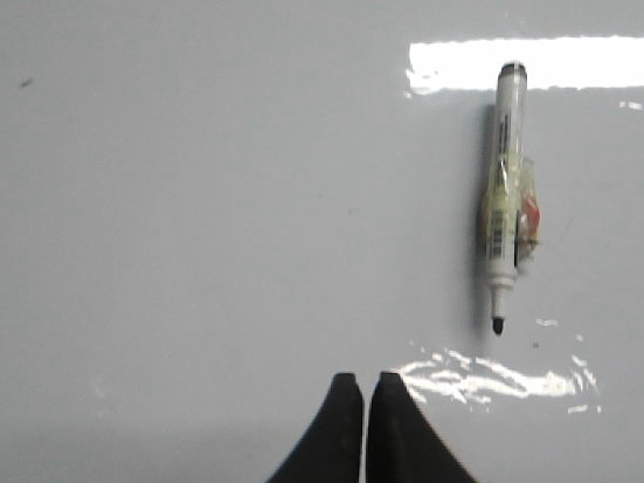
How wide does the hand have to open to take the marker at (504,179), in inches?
0.6 in
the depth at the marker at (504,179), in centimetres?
27.9 cm
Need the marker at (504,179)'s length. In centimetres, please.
13.8 cm
